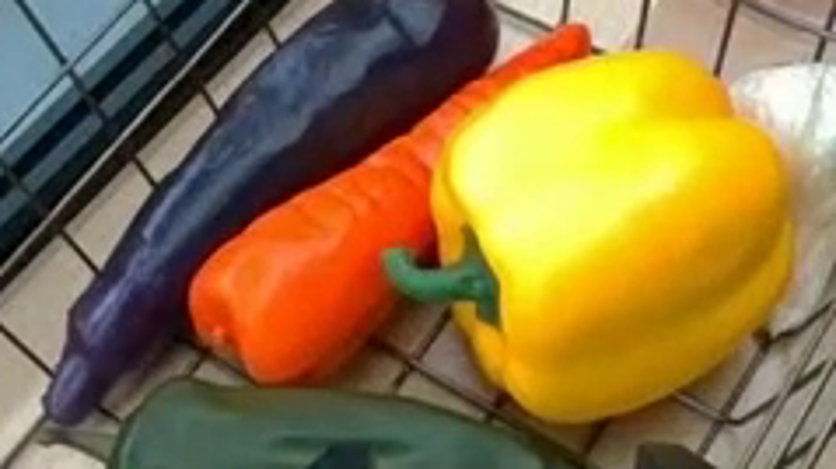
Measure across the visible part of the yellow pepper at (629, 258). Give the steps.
Actual size ≈ 7.7 cm
Edge pixels: (539, 76), (692, 383)
Apparent size = √((692 − 539)² + (383 − 76)²) = 343 px
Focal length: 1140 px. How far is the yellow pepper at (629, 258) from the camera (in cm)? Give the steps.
Distance from the camera = focal length × actual size / apparent size = 1140 × 7.7 / 343 = 25.6 cm
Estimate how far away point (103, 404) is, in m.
0.309
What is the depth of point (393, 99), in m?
0.301
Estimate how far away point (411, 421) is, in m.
0.262
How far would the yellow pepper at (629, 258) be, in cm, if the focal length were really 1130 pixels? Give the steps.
Distance from the camera = focal length × actual size / apparent size = 1130 × 7.7 / 343 = 25.4 cm
